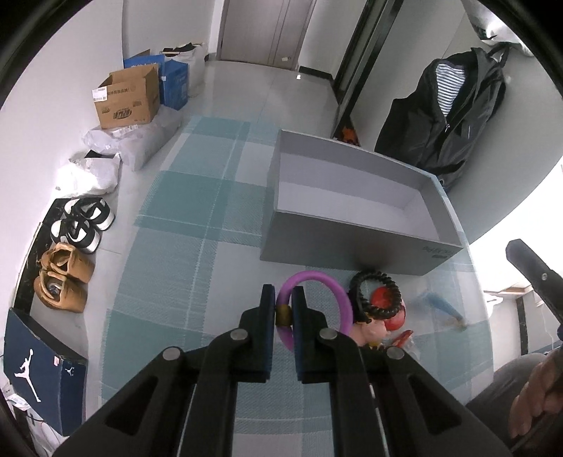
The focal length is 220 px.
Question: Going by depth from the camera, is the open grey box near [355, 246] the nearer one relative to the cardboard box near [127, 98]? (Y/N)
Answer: Y.

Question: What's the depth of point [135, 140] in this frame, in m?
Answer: 0.635 m.

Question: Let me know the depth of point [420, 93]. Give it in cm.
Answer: 27.6 cm.

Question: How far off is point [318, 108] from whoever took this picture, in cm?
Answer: 130.0 cm.

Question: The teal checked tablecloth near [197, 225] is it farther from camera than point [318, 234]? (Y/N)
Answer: Y.

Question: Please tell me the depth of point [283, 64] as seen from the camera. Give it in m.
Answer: 1.690 m.

